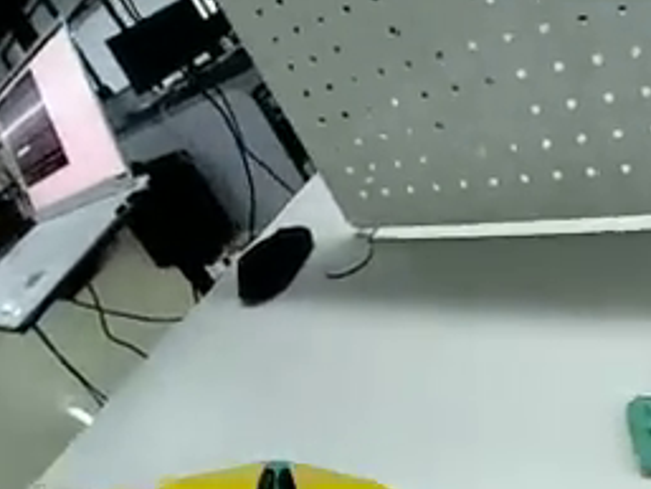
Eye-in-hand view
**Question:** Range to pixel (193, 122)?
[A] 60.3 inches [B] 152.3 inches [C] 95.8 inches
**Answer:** C

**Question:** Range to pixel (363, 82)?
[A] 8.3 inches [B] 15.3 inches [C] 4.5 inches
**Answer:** B

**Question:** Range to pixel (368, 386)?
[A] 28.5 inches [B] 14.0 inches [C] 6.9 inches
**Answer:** B

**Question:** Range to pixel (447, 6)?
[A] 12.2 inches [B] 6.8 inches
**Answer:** A

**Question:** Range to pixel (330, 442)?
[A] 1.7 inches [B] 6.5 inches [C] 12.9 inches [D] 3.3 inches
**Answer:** C

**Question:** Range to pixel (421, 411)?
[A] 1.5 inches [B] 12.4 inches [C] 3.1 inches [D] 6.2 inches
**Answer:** B

